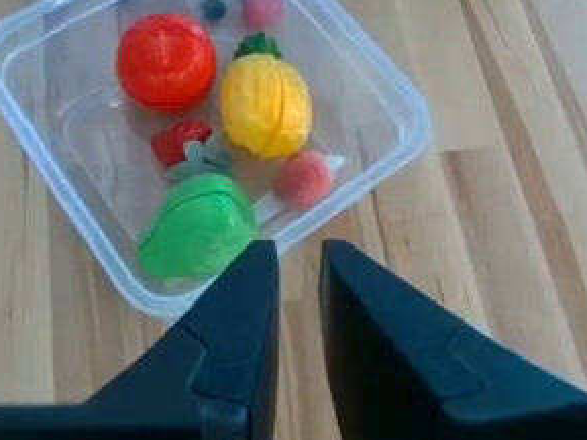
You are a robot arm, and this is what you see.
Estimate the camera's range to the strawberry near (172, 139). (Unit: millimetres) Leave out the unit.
357
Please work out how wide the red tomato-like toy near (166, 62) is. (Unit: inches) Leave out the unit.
2.0
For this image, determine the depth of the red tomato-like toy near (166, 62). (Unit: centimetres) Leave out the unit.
34.2
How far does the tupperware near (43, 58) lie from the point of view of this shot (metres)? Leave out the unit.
0.386
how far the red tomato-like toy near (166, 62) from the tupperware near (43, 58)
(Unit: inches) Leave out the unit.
3.5
